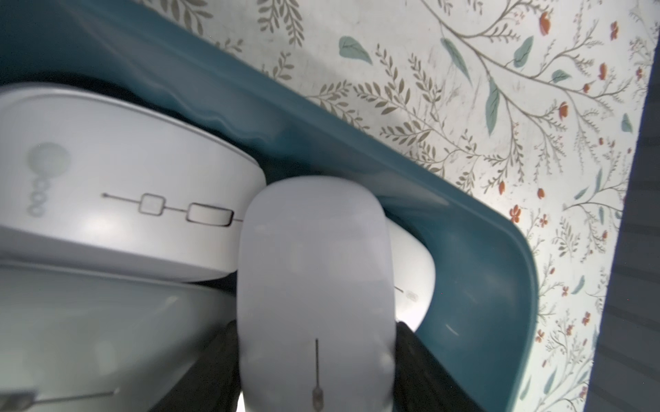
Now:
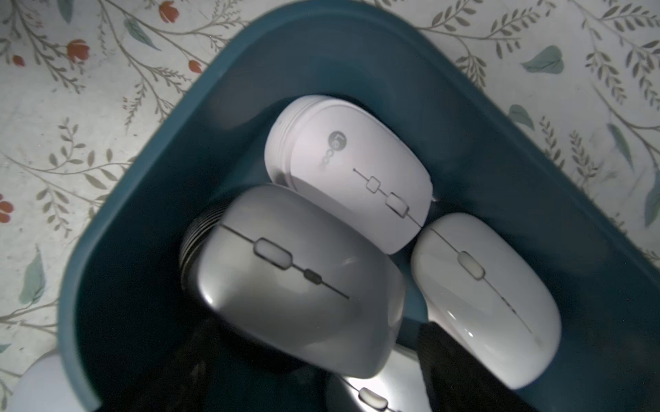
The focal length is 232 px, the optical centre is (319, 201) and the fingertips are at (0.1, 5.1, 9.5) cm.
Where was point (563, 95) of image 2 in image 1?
[393, 15]
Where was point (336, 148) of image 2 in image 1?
[52, 173]
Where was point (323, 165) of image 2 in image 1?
[37, 207]
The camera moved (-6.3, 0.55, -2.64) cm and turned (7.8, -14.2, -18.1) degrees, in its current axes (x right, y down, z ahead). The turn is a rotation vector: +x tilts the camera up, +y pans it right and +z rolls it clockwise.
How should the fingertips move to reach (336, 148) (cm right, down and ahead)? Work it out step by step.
In image 1: (52, 173)
Lens distortion: small
Corrected for the turn = (52, 173) rotated by (-7.8, 14.2, 18.1) degrees = (173, 151)
Disparity in x = 173 − 336 = -163 px
Pixels from centre = 173 − 319 = -146 px
Depth = (focal length × move right − pixels from centre × move ahead) ÷ disparity = (232 × (-6.3) − (-146) × (-2.64)) ÷ (-163) = (-1461.6 − 385.44) ÷ (-163) = -1847.04 ÷ (-163) = 11.3 cm
Right of the camera ≈ 0.8 cm
Down from the camera ≈ -2.4 cm
Offset = (right, down, depth) − fingertips = (0.8, -2.4, 11.3) − (0.1, 5.1, 9.5) = (0.7, -7.5, 1.8) cm
If I closed now, would that point be between the fingertips? no
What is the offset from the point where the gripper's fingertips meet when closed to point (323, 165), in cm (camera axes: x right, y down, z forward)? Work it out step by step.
In image 1: (37, 207)
Lens distortion: small
Corrected for the turn = (37, 207) rotated by (-7.8, 14.2, 18.1) degrees = (154, 172)
Disparity in x = 154 − 323 = -169 px
Pixels from centre = 154 − 319 = -165 px
Depth = (focal length × move right − pixels from centre × move ahead) ÷ disparity = (232 × (-6.3) − (-165) × (-2.64)) ÷ (-169) = (-1461.6 − 435.6) ÷ (-169) = -1897.2 ÷ (-169) = 11.2 cm
Right of the camera = (x − centre x) × depth ÷ focal length = (323 − 319) × 11.2 ÷ 232 = 0.2 cm
Down from the camera = (y − centre y) × depth ÷ focal length = (165 − 201) × 11.2 ÷ 232 = -1.7 cm
Offset = (right, down, depth) − fingertips = (0.2, -1.7, 11.2) − (0.1, 5.1, 9.5) = (0.1, -6.8, 1.7) cm
If I closed now, would that point be between the fingertips? no
